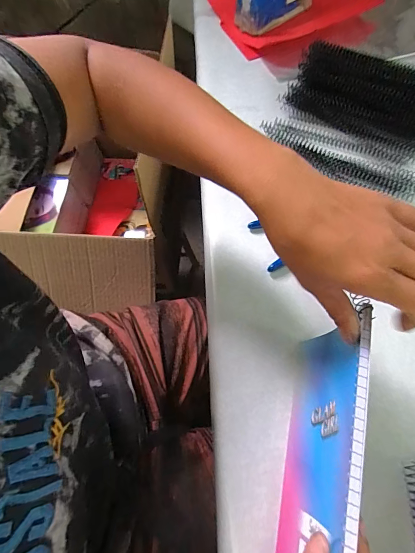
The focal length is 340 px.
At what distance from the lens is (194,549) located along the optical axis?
38.9cm

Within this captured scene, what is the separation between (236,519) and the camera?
0.314 m

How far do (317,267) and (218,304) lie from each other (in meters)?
0.198

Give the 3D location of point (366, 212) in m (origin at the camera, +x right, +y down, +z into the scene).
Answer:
(0.102, -0.041, 0.201)

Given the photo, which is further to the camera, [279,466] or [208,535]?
[208,535]

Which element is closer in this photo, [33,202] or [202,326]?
[202,326]

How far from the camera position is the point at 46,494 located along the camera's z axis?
0.244m

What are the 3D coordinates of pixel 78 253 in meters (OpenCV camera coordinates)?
(-0.207, -0.044, 0.589)

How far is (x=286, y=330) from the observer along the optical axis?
37.3 cm

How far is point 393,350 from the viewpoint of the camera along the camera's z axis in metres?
0.357

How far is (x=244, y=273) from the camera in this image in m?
0.402

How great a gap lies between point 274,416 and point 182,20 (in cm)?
94.1

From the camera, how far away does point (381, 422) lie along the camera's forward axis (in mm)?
333

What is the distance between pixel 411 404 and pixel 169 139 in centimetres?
34.4

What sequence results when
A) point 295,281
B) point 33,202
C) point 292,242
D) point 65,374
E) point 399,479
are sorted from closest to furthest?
point 292,242
point 65,374
point 399,479
point 295,281
point 33,202

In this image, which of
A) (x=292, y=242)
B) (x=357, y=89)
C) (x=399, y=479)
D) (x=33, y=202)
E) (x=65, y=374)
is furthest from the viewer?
(x=33, y=202)

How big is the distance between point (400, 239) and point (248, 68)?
0.490 metres

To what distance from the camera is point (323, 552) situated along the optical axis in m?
0.210

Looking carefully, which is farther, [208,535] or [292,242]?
[208,535]

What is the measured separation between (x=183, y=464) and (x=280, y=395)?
6.99 inches

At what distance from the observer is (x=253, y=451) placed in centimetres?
33.2

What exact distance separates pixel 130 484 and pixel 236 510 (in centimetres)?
13.2

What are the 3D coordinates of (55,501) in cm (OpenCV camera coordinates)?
(-9.9, 15.0, 25.6)
